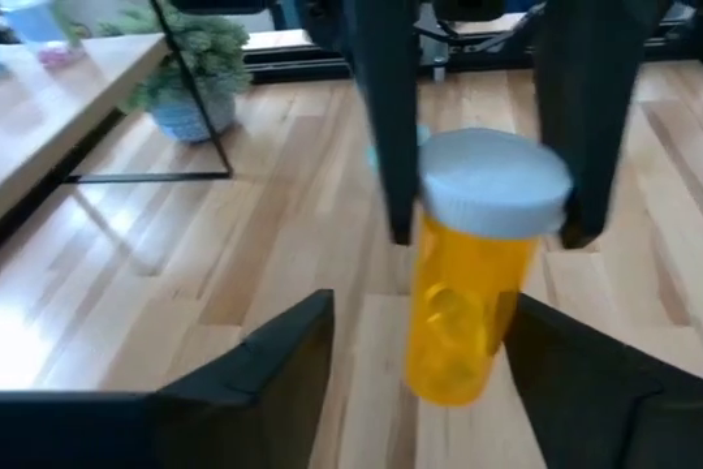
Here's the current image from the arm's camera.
Hey, is the orange bottle at (470, 293) within 4 cm of your fingertips right now? Reply YES or NO. YES
